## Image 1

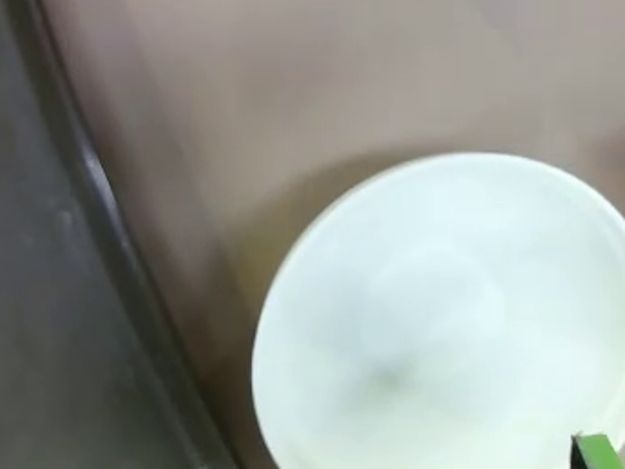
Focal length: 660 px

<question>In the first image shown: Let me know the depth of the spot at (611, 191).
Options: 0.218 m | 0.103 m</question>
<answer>0.218 m</answer>
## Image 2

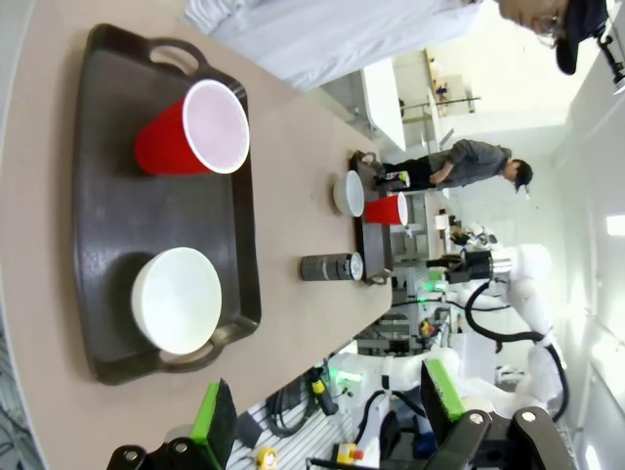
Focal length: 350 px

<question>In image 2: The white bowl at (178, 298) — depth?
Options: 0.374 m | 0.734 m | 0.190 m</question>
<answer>0.374 m</answer>
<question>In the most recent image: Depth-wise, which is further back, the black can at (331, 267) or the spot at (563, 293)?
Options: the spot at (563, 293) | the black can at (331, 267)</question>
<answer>the spot at (563, 293)</answer>
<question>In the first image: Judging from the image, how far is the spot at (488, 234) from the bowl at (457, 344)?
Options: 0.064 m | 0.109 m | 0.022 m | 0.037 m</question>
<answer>0.037 m</answer>
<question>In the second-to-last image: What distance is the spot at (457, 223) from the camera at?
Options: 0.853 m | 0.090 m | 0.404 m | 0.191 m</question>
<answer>0.191 m</answer>
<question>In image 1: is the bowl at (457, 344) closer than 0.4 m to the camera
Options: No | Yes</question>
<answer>Yes</answer>
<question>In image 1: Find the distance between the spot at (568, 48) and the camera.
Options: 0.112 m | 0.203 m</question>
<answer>0.203 m</answer>
